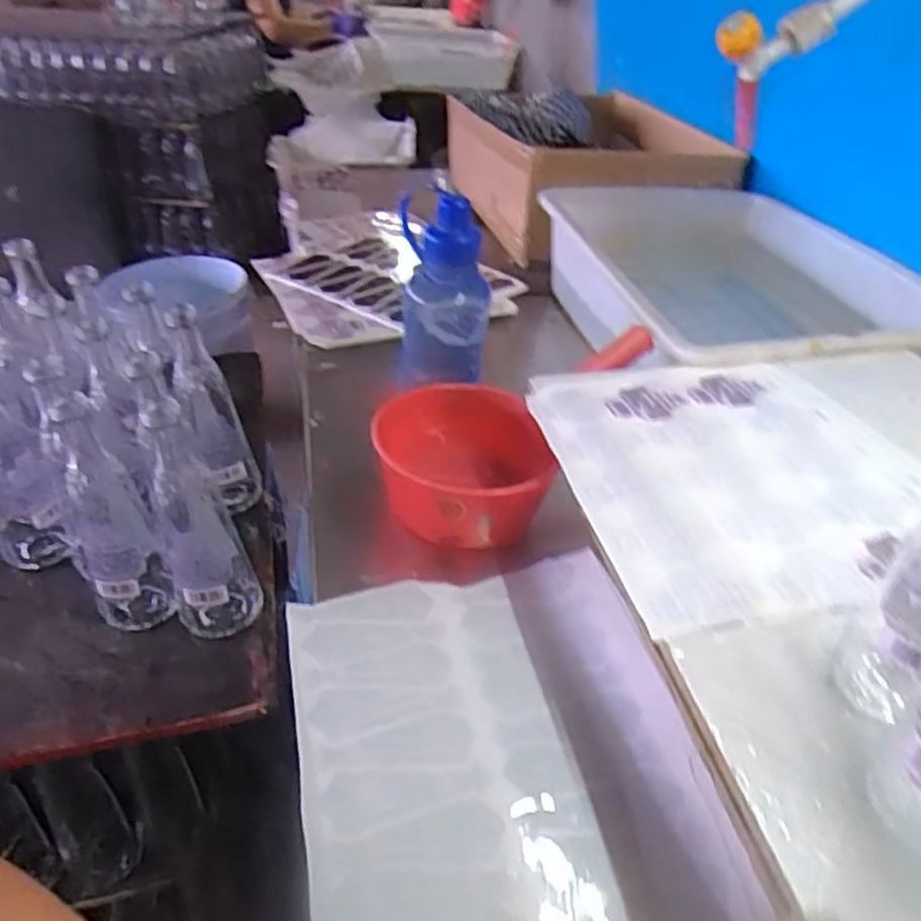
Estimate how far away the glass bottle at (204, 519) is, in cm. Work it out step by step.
Edges: (143, 404), (240, 632)
True span ≈ 19.9 cm
Span in the image = √((240 − 143)² + (632 − 404)²) = 248 px
Focal length ≈ 750 px
Distance from the camera = focal length × true span ÷ span in the image = 750 × 19.9 ÷ 248 = 60.2 cm
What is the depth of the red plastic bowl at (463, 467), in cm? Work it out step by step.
Edges: (378, 464), (557, 464)
True span ≈ 16.6 cm
Span in the image = 557 − 378 = 179 px
Distance from the camera = focal length × true span ÷ span in the image = 750 × 16.6 ÷ 179 = 69.6 cm
